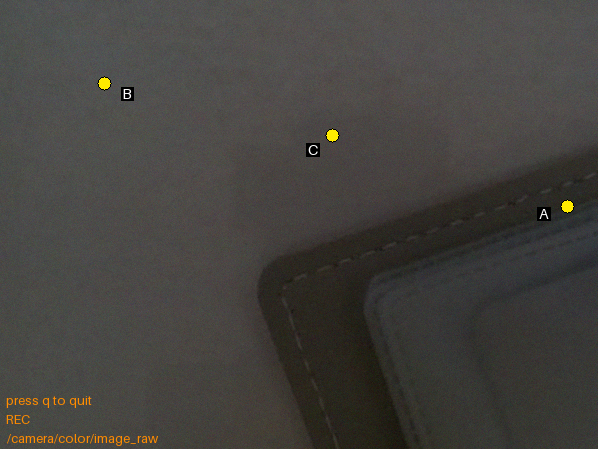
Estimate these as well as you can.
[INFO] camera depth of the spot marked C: 9 cm
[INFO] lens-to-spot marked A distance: 9 cm
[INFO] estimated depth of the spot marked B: 9 cm
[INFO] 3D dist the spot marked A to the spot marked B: 6 cm
